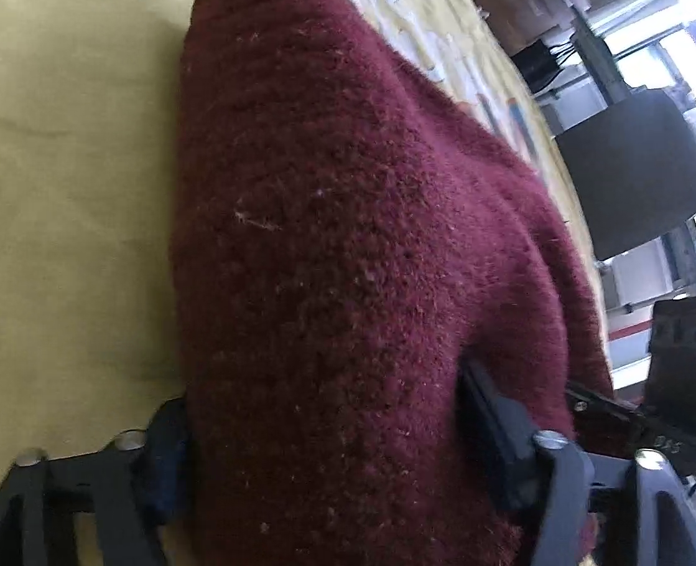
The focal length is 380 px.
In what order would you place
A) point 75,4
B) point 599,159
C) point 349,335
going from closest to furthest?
1. point 349,335
2. point 75,4
3. point 599,159

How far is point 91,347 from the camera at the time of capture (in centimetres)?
8.8

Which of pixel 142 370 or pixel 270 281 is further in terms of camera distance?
pixel 142 370

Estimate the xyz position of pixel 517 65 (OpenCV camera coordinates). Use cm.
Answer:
(75.8, -94.7, 135.9)

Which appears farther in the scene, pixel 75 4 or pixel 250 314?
pixel 75 4

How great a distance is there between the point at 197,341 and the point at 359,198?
1.90 inches

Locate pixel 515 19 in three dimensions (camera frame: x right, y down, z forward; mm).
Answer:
(784, -1190, 1314)

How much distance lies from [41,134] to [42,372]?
73mm

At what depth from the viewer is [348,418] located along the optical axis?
69 millimetres

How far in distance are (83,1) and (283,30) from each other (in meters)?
0.104

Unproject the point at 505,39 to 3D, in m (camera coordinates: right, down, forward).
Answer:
(0.774, -1.154, 1.441)

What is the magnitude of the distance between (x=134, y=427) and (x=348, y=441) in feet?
0.216

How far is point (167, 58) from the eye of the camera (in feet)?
0.399

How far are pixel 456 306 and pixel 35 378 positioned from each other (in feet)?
0.376

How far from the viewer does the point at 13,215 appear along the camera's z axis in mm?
76

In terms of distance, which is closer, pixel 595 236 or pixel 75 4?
pixel 75 4

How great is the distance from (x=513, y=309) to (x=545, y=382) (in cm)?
2.7

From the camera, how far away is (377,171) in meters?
0.086

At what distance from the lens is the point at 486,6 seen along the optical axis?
1.242 meters

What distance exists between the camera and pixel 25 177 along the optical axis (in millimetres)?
80

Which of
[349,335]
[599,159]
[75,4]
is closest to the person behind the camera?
[349,335]

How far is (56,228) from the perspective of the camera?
8.6cm

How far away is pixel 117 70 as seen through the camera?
0.347 feet
